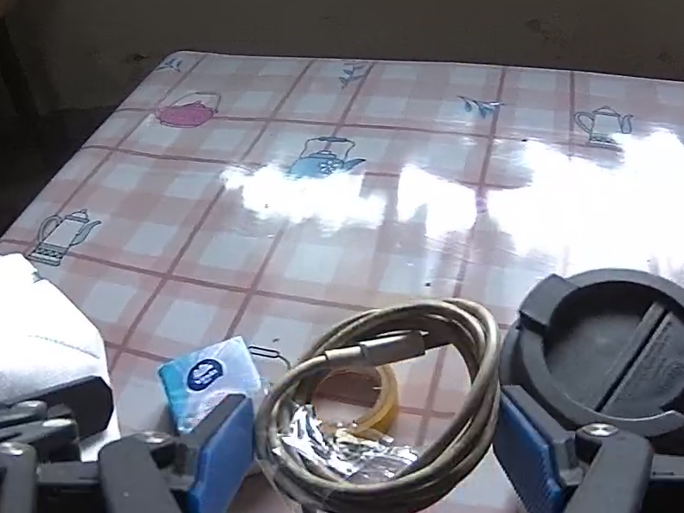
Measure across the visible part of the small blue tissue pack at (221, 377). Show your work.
True size ≈ 5.1 cm
Edge pixels: (167, 401), (254, 364)
Apparent size = √((254 - 167)² + (401 - 364)²) = 95 px
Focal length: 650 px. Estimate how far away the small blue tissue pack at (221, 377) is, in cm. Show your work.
Distance = focal length × true size / apparent size = 650 × 5.1 / 95 = 34.9 cm
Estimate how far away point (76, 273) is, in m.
0.431
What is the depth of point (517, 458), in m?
0.112
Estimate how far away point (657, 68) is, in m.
1.114
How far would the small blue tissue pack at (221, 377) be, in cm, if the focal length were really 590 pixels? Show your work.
Distance = focal length × true size / apparent size = 590 × 5.1 / 95 = 31.7 cm
